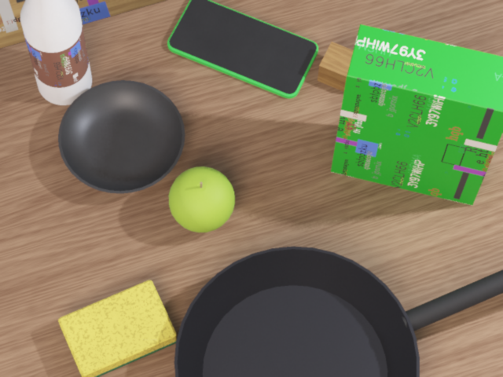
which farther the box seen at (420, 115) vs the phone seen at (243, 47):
phone
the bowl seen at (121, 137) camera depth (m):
1.5
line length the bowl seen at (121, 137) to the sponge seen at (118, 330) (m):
0.2
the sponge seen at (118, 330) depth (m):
1.4
